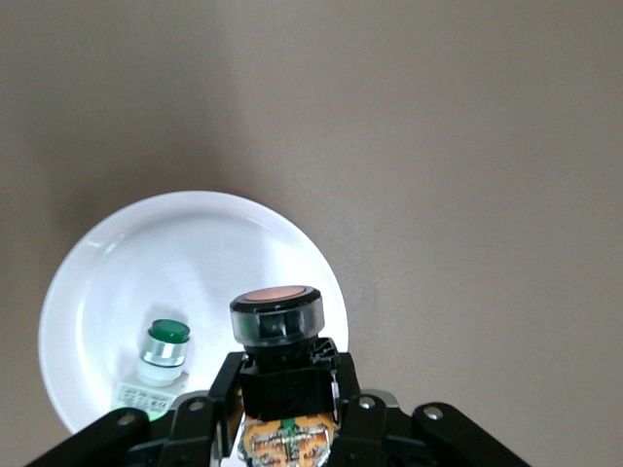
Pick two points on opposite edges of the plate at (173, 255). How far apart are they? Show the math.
True size ~ 17.2 cm
Edge pixels: (39, 337), (320, 252)
Size in the image = sqrt((320 - 39)**2 + (337 - 252)**2) = 294 px
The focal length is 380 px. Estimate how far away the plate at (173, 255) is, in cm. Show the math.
Depth = focal length * true size / size in the image = 380 * 17.2 / 294 = 22.2 cm
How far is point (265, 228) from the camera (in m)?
0.232
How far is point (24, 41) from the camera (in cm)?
22.2
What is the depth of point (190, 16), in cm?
23.2
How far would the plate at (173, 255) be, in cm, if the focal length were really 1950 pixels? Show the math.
Depth = focal length * true size / size in the image = 1950 * 17.2 / 294 = 114.1 cm
